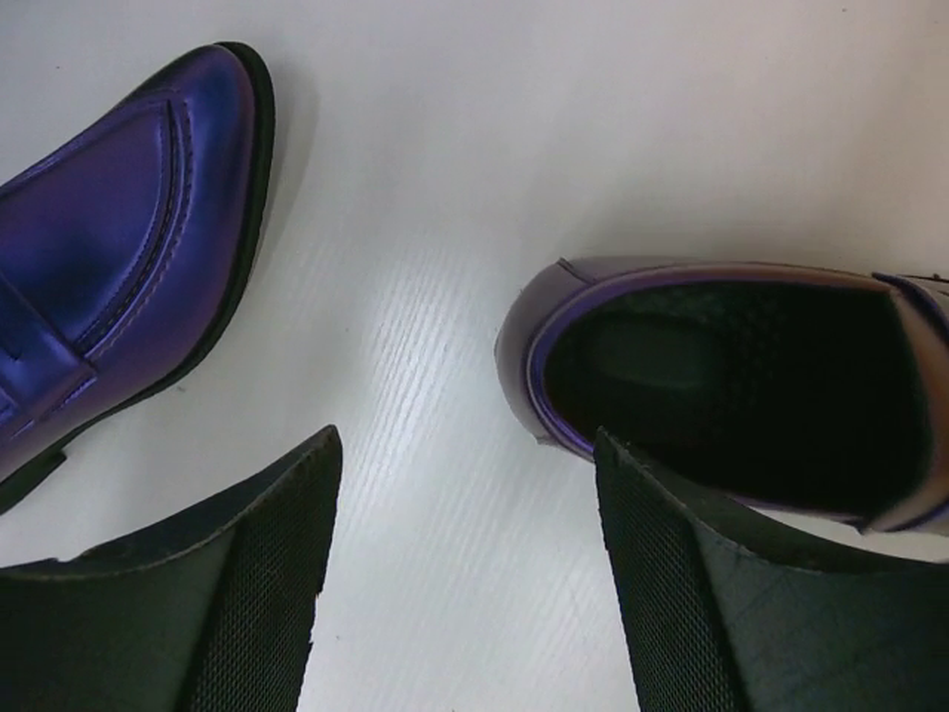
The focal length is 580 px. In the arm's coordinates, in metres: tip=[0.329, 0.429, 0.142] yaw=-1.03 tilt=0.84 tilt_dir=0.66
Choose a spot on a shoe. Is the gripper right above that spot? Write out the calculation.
Shoe: pixel (129, 230)
Spot straight below the gripper: (502, 392)
Error right in the image ≈ -0.151 m
Error up in the image ≈ 0.071 m
Image right, in the arm's axes = (cos(yaw), sin(yaw)) = (cos(-1.03), sin(-1.03)) = (0.515, -0.857)
Image up, in the arm's axes = (-sin(yaw), cos(yaw)) = (0.857, 0.515)
Move = error right * image right + error up * image up = -0.151 * (0.515, -0.857) + 0.071 * (0.857, 0.515) = (-0.017, 0.166) m
New position = tip + move = (0.329, 0.429) + (-0.017, 0.166) = (0.312, 0.595) m
Distance to move = sqrt((-0.017)^2 + 0.166^2) = 0.167 m
Lined up (within 0.02 m)? 0.167 >= 0.02, so no
